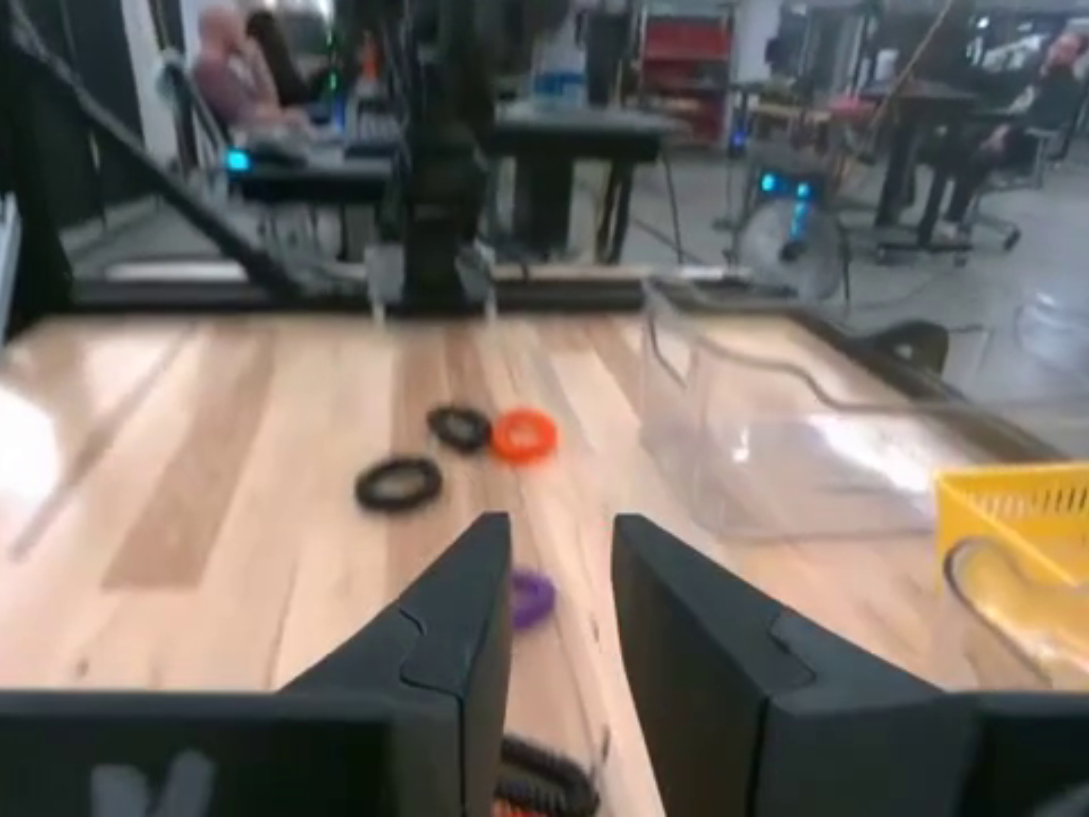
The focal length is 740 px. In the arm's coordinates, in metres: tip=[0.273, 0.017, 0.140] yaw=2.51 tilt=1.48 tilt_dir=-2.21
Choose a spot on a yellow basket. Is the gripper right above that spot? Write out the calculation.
Yellow basket: pixel (1076, 586)
Spot straight below the gripper: below the picture
Gap right in the picture ≈ 0.210 m
Gap up in the picture ≈ 0.128 m
Picture right, in the arm's axes = (cos(yaw), sin(yaw)) = (cos(2.51), sin(2.51)) = (-0.807, 0.590)
Picture up, in the arm's axes = (-sin(yaw), cos(yaw)) = (-0.590, -0.807)
Move = gap right × picture right + gap up × picture up = 0.210 × (-0.807, 0.590) + 0.128 × (-0.590, -0.807) = (-0.245, 0.021) m
Goal = tip + move = (0.273, 0.017) + (-0.245, 0.021) = (0.028, 0.038) m
Length of the move = √((-0.245)² + 0.021²) = 0.246 m
Lined up (within 0.02 m)? 0.246 ≥ 0.02, so no
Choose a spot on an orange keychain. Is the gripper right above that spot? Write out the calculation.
Orange keychain: pixel (522, 434)
Spot straight below the gripper: below the picture
Gap right in the picture ≈ 0.017 m
Gap up in the picture ≈ 0.346 m
Picture right, in the arm's axes = (cos(yaw), sin(yaw)) = (cos(2.51), sin(2.51)) = (-0.807, 0.590)
Picture up, in the arm's axes = (-sin(yaw), cos(yaw)) = (-0.590, -0.807)
Move = gap right × picture right + gap up × picture up = 0.017 × (-0.807, 0.590) + 0.346 × (-0.590, -0.807) = (-0.218, -0.269) m
Goal = tip + move = (0.273, 0.017) + (-0.218, -0.269) = (0.055, -0.252) m
Length of the move = √((-0.218)² + (-0.269)²) = 0.346 m
Lined up (within 0.02 m)? 0.346 ≥ 0.02, so no
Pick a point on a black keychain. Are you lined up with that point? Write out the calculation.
Black keychain: pixel (402, 484)
Spot straight below the gripper: below the picture
Gap right in the picture ≈ -0.054 m
Gap up in the picture ≈ 0.281 m
Picture right, in the arm's axes = (cos(yaw), sin(yaw)) = (cos(2.51), sin(2.51)) = (-0.807, 0.590)
Picture up, in the arm's axes = (-sin(yaw), cos(yaw)) = (-0.590, -0.807)
Move = gap right × picture right + gap up × picture up = -0.054 × (-0.807, 0.590) + 0.281 × (-0.590, -0.807) = (-0.122, -0.259) m
Goal = tip + move = (0.273, 0.017) + (-0.122, -0.259) = (0.151, -0.242) m
Length of the move = √((-0.122)² + (-0.259)²) = 0.286 m
Lined up (within 0.02 m)? 0.286 ≥ 0.02, so no
